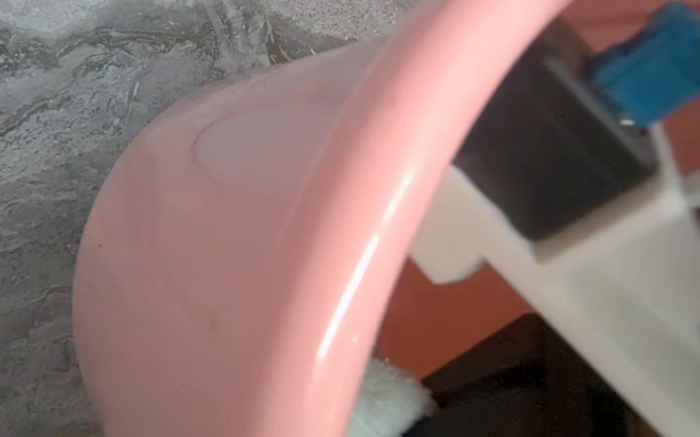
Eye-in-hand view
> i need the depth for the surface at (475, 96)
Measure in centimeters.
I'd estimate 7.3cm.
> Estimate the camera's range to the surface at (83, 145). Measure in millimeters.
Roughly 286mm from the viewpoint.
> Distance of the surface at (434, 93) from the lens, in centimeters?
I'd say 7.1cm.
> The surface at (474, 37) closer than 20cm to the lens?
yep
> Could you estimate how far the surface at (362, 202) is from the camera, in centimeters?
Roughly 7.0cm.
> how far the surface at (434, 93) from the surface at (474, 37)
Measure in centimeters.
They're about 0.9cm apart.
